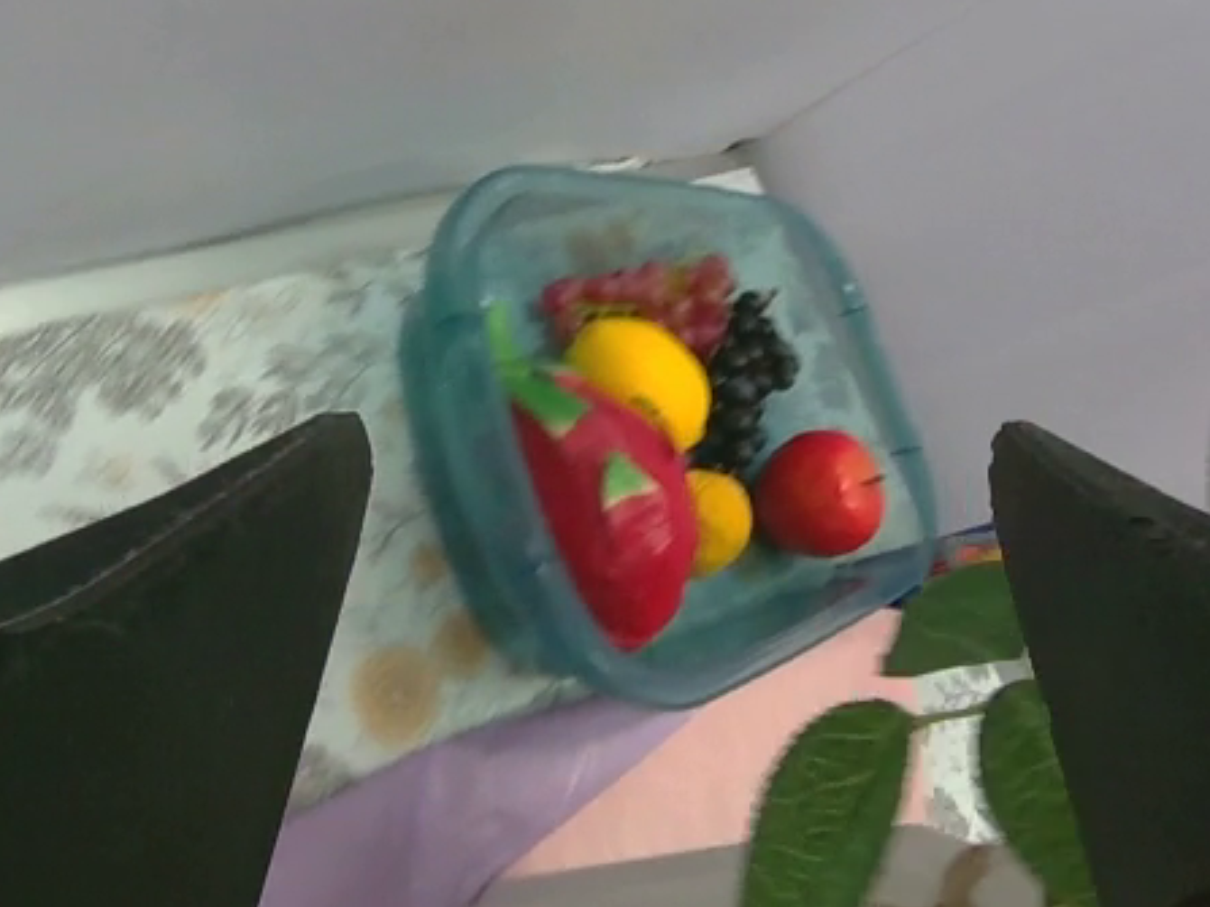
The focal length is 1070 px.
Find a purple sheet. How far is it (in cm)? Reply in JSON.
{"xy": [372, 870], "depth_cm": 38.4}
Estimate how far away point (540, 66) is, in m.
0.45
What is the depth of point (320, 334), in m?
0.47
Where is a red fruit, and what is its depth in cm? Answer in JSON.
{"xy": [818, 491], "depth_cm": 63.0}
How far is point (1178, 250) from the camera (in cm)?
75.2
